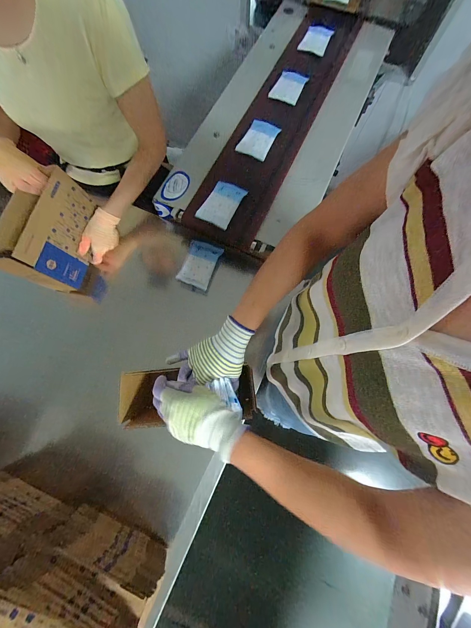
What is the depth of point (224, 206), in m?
0.626
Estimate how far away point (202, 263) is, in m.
0.661
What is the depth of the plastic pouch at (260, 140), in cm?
70.5
